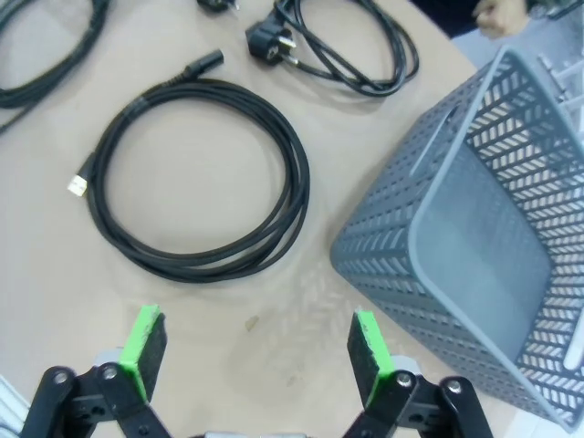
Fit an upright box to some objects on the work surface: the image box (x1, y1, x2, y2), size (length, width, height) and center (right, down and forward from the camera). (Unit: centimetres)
1. black power cord: [69, 50, 309, 283], [16.9, 16.0, 1.8], [-6.8, -3.0, 23.9] cm

